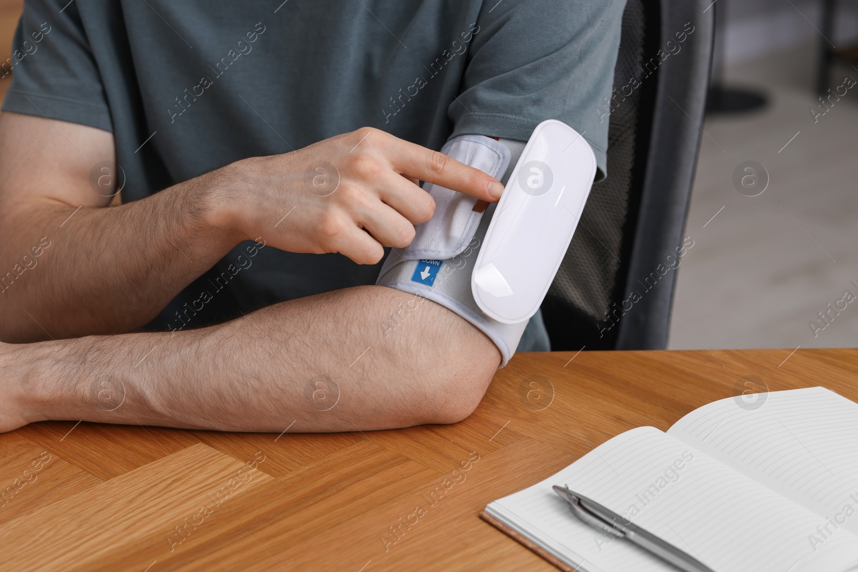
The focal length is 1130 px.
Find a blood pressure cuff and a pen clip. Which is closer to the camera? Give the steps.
Blood pressure cuff: pixel (457, 243), depth ≈ 73.7 cm
Pen clip: pixel (587, 513), depth ≈ 62.4 cm
Depths: 62.4 < 73.7
Closer: pen clip
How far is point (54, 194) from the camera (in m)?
0.924
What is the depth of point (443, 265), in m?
0.745
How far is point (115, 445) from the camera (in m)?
0.729
